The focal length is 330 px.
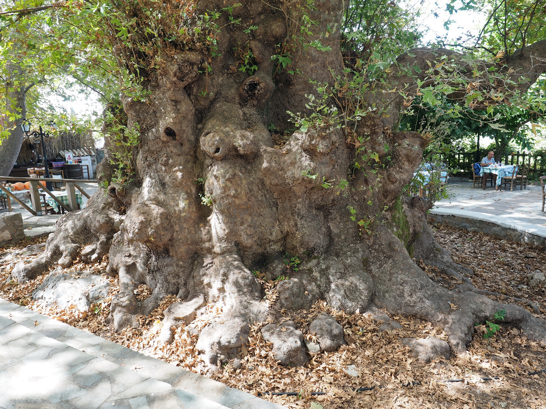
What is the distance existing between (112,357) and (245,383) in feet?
4.46

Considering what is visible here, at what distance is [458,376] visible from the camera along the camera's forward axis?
3043 millimetres

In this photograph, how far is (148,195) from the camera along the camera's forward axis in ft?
14.0

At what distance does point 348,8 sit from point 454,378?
489 centimetres

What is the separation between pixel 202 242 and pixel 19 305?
2.59 m

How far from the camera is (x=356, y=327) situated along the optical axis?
3.57 m

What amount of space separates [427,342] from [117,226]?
14.2ft

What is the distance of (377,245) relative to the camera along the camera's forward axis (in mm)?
4281

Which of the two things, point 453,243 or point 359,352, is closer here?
point 359,352

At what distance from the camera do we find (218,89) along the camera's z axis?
4.44 m

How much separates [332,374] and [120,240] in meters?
3.29

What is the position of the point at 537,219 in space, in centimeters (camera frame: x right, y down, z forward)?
(621, 34, 779)

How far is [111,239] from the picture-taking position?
5.08 metres

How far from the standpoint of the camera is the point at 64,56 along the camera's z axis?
4.91m

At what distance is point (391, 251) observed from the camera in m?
4.23

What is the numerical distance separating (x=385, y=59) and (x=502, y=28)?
625cm

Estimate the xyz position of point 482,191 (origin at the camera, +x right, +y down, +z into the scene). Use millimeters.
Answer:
(8325, -505, 13195)

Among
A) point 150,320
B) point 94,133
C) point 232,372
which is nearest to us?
point 232,372

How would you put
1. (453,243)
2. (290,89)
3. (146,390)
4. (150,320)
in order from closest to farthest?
(146,390), (150,320), (290,89), (453,243)

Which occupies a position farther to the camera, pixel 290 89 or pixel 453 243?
pixel 453 243

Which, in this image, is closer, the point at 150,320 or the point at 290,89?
the point at 150,320

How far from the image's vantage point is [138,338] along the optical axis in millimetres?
3562

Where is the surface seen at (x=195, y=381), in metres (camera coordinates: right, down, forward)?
(-0.66, 1.50, 2.82)
